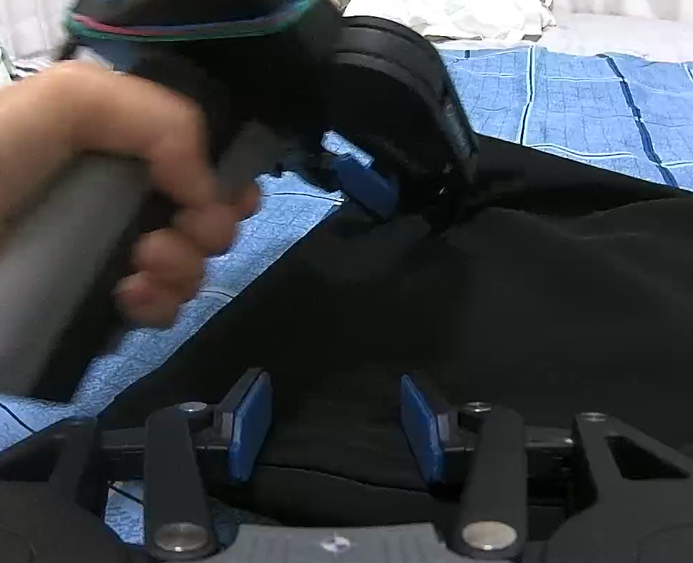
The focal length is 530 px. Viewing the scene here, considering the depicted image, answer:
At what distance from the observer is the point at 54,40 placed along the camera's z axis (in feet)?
4.247

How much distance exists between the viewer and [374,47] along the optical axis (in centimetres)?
13.6

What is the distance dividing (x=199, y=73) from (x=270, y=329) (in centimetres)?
9.2

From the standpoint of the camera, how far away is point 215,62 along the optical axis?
0.435ft

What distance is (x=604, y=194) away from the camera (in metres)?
0.235

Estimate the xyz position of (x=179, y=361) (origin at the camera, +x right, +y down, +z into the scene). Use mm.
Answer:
(-58, 28, 176)

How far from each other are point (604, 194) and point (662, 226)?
0.039 meters

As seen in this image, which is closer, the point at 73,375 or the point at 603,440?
the point at 603,440

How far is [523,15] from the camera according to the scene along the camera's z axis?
94.3 centimetres

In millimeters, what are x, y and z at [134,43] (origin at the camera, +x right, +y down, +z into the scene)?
(-59, -66, 127)

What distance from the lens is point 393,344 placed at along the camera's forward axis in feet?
0.569

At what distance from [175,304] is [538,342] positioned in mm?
121

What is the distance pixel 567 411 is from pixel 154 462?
0.114m

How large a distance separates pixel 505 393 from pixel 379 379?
0.038 metres

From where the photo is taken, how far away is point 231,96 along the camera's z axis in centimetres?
14.5

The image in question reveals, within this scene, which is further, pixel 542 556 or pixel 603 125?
pixel 603 125

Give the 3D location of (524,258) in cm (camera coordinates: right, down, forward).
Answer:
(7.3, -0.9, 20.8)

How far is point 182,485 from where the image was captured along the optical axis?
0.069 metres

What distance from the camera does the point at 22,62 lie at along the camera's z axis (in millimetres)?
951

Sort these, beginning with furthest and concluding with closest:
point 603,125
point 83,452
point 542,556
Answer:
point 603,125
point 83,452
point 542,556

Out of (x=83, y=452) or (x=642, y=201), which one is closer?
(x=83, y=452)

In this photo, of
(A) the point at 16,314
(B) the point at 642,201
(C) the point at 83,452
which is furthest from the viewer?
(B) the point at 642,201

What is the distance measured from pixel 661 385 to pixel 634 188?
0.122 metres
